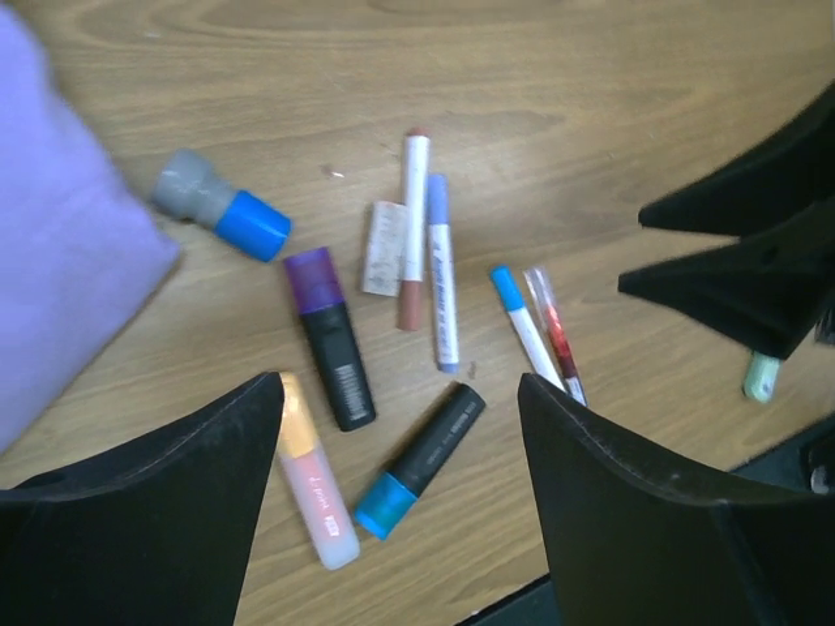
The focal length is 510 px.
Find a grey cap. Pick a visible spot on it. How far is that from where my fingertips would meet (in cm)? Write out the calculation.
Where the fingertips would meet: at (399, 383), depth ≈ 14.9 cm
Grey cap: at (189, 192), depth ≈ 23.8 cm
Ahead = object depth - fingertip depth = 23.8 - 14.9 = 8.9 cm
Right of the fingertips ≈ -10.2 cm
Down from the fingertips ≈ -7.8 cm
Total distance = √(ahead² + right² + down²) = √(8.9² + (-10.2)² + (-7.8)²) = 15.6 cm
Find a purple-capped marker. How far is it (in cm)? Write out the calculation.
Position in the image: (315, 283)
Opposite edges: (304, 252), (359, 427)
Span in the image = √((359 - 304)² + (427 - 252)²) = 183 px
True span ≈ 10.4 cm
Depth = focal length · true span / span in the image = 510 · 10.4 / 183 = 29.0 cm
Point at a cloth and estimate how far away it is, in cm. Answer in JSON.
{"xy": [85, 254], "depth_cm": 21.5}
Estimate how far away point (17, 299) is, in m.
0.209
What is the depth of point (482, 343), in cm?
34.0
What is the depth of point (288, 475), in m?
0.284
